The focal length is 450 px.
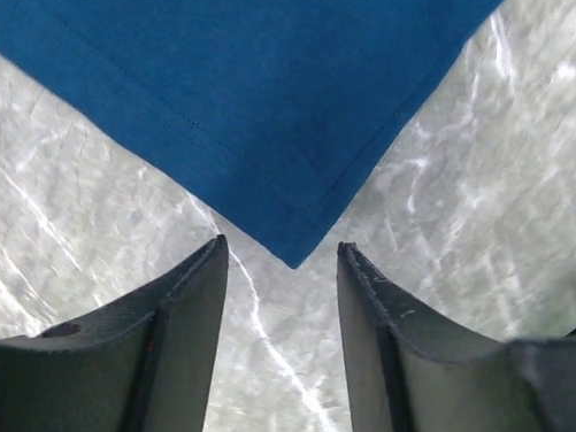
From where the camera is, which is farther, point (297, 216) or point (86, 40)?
point (297, 216)

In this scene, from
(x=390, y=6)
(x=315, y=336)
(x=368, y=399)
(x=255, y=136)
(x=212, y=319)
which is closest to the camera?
(x=368, y=399)

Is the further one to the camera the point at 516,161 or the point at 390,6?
the point at 516,161

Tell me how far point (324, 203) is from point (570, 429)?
16.2cm

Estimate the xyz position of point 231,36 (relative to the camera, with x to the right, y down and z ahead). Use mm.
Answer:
(-21, -66, 163)

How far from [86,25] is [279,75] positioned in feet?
0.24

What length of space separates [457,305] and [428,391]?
17.4 cm

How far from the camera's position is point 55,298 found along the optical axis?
0.701 ft

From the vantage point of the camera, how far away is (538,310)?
21.1 centimetres

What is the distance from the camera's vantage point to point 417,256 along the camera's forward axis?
0.656ft

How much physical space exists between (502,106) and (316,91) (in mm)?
74

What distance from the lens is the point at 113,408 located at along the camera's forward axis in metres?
0.07

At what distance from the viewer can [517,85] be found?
0.17m

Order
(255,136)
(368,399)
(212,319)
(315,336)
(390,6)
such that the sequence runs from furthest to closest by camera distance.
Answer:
(315,336) → (255,136) → (390,6) → (212,319) → (368,399)

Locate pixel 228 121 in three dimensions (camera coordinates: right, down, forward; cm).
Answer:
(-2.3, -3.7, 17.6)

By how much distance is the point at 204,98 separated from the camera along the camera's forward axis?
0.566 ft

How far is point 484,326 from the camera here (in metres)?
0.21

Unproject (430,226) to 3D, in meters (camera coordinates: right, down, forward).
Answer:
(0.062, 0.005, 0.194)

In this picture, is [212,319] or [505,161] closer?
[212,319]

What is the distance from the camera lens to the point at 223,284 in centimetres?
14.6

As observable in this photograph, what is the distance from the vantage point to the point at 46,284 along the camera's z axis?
21.1 cm

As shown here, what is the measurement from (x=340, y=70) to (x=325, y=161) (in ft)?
0.12

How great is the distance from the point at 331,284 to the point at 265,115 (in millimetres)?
82
